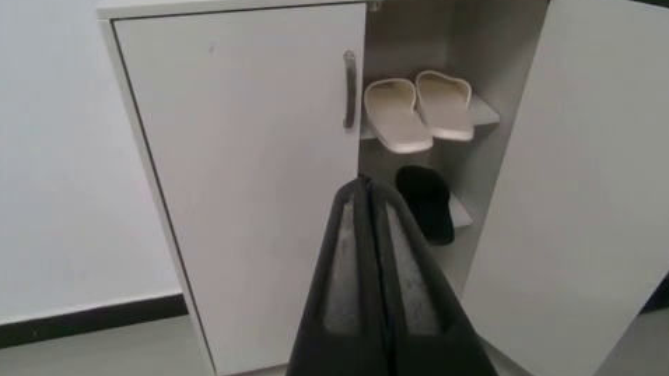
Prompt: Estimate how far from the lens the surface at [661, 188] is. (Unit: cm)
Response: ~50.5 centimetres

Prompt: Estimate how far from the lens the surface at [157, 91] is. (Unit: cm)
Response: ~43.9 centimetres

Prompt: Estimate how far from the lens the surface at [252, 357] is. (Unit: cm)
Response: ~74.0 centimetres

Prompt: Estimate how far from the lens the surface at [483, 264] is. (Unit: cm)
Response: ~74.5 centimetres

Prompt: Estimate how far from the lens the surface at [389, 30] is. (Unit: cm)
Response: ~75.3 centimetres

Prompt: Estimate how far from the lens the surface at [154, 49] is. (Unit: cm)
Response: ~41.8 centimetres

